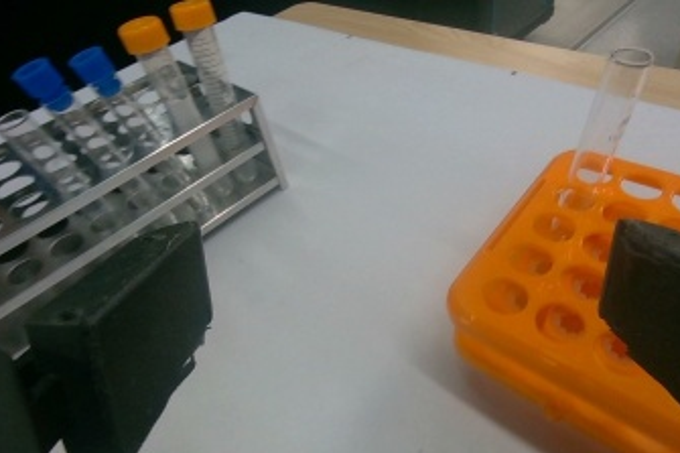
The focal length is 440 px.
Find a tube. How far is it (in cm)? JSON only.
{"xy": [628, 61], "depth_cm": 15.8}
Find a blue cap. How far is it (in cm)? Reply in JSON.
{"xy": [90, 63], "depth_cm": 21.1}
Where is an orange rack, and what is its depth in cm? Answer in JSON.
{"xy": [532, 336], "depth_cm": 16.2}
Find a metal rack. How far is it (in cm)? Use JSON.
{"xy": [23, 238], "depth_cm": 21.1}
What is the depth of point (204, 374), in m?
0.225
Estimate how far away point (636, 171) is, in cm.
21.3
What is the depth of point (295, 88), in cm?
42.2
